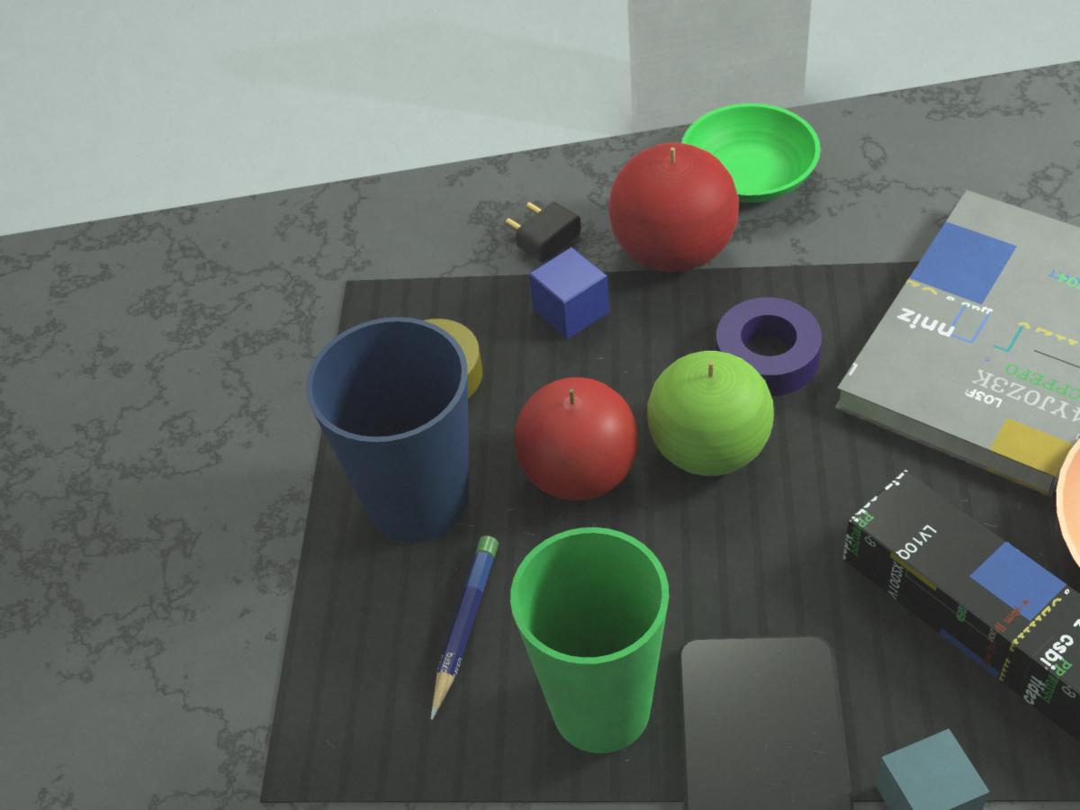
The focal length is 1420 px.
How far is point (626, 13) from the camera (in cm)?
257.0
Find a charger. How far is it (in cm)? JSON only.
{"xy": [546, 230], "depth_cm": 88.8}
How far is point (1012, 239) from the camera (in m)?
0.847
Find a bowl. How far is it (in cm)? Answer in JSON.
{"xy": [758, 148], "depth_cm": 94.0}
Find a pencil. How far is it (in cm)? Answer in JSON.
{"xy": [463, 619], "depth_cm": 72.2}
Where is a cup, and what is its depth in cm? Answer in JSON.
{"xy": [593, 616], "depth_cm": 67.7}
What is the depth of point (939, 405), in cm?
77.3
